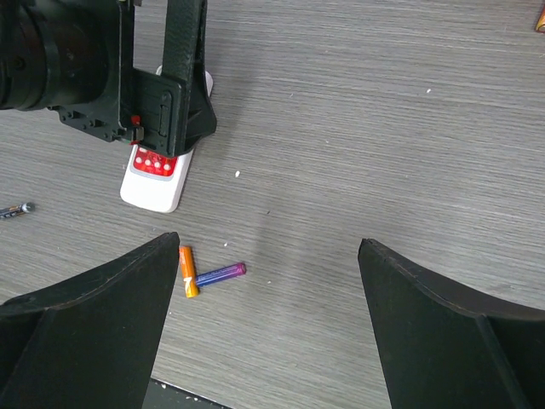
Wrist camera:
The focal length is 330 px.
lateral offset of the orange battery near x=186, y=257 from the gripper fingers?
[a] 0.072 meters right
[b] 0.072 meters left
[b]
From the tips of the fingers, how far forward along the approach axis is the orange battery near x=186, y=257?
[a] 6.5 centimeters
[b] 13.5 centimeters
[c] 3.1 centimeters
[a]
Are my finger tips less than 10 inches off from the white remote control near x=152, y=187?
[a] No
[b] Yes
[b]
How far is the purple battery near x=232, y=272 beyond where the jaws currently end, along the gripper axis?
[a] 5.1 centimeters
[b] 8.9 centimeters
[a]
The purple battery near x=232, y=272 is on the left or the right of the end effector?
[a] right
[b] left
[b]
